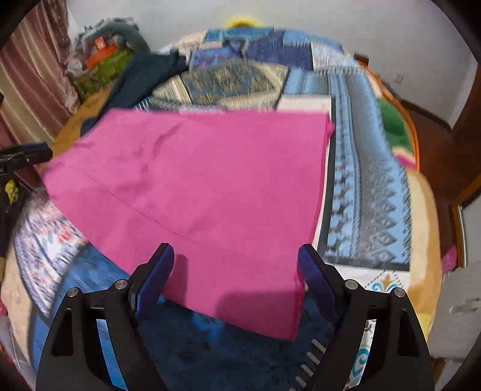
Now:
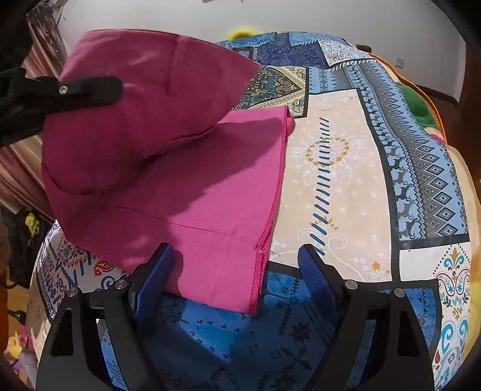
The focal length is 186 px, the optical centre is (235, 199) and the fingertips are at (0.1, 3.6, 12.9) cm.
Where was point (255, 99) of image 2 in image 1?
[227, 93]
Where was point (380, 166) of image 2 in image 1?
[325, 178]
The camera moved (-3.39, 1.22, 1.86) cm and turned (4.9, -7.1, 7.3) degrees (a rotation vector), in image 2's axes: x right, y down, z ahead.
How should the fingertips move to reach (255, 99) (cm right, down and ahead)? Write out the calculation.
Same point in image 1: (227, 93)
Lens distortion: too large to triangulate
Depth ≈ 28.1 cm
Right of the camera ≈ 3.5 cm
Down from the camera ≈ -16.8 cm
From the fingertips = (right, down, depth) - fingertips = (3.5, -16.8, 28.1) - (0.1, 3.6, 12.9) = (3.4, -20.4, 15.2) cm
Between the fingers? no
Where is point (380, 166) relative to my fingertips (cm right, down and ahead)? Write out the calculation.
Same point in image 1: (325, 178)
Lens distortion: too large to triangulate
Depth ≈ 13.5 cm
Right of the camera ≈ 13.9 cm
Down from the camera ≈ -3.2 cm
From the fingertips = (right, down, depth) - fingertips = (13.9, -3.2, 13.5) - (0.1, 3.6, 12.9) = (13.8, -6.8, 0.6) cm
Between the fingers? no
